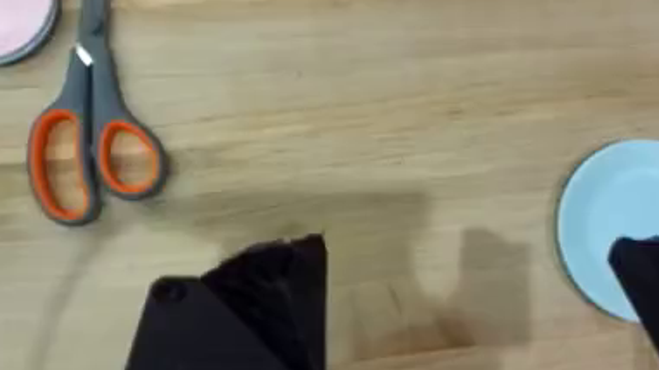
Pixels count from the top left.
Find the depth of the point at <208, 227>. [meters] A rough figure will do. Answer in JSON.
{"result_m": 0.38}

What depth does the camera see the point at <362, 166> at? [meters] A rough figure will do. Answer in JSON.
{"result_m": 0.39}

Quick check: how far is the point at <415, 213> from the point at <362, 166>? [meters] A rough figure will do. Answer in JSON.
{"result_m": 0.04}

